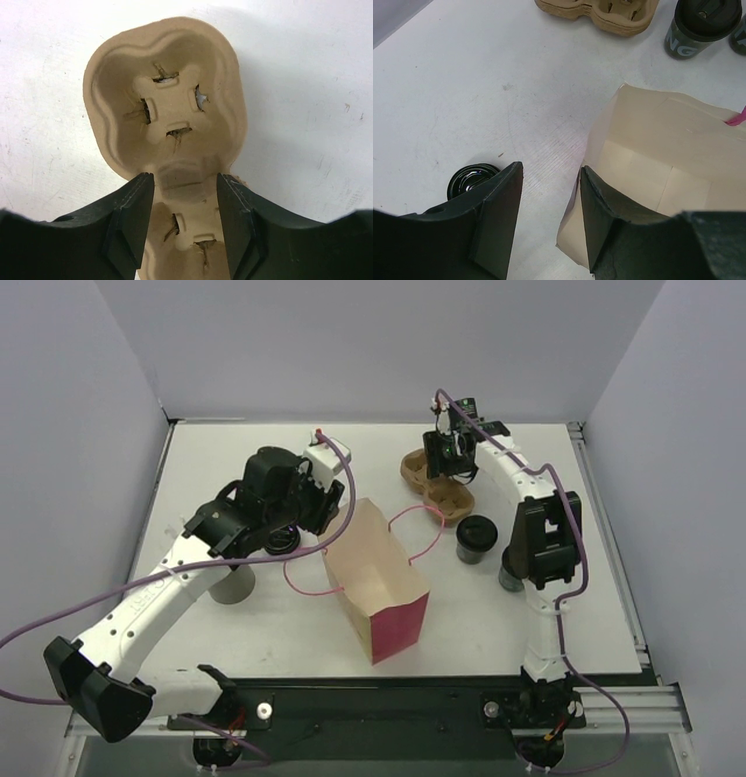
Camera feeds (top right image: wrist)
the coffee at (704,27) horizontal side vs hand:
right
the coffee at (704,27) along-axis offset from the gripper tips:
9.6 inches
